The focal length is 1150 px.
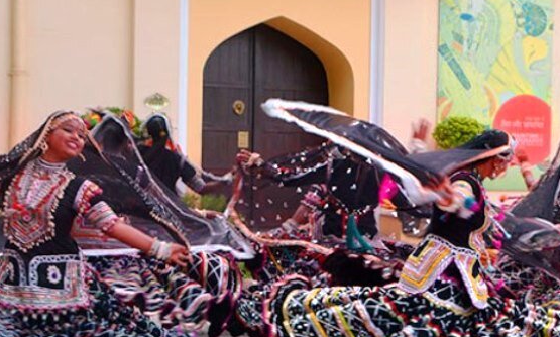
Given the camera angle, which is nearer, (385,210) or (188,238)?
(188,238)

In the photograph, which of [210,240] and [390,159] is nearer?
[390,159]

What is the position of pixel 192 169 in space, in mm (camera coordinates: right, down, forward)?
(-628, 4, 8293)

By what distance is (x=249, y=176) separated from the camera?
7.99 metres

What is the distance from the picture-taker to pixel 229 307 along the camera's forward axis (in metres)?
7.17

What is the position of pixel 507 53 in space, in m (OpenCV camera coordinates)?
(2.75, -1.39, 13.97)

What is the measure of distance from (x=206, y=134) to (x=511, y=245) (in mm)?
7181

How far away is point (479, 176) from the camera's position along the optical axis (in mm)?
5710

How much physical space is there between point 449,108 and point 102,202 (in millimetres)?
8840

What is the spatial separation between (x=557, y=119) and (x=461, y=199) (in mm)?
9272

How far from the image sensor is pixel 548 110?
46.6 ft

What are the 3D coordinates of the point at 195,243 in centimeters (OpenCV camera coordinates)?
(-53, 47, 729)

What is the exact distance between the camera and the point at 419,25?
1353 cm

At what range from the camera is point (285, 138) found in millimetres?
13580

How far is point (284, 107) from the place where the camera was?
19.2ft

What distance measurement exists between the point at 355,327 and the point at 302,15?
8278 millimetres

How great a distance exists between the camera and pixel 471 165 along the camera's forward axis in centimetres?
560

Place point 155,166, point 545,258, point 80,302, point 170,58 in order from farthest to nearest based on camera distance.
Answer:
1. point 170,58
2. point 155,166
3. point 545,258
4. point 80,302

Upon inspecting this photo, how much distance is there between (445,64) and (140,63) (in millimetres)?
3655

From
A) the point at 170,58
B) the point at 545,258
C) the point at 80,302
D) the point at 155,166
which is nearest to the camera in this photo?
the point at 80,302

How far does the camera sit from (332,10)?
13429 millimetres

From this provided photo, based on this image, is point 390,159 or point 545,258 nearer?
point 390,159

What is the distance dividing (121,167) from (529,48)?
8834 mm
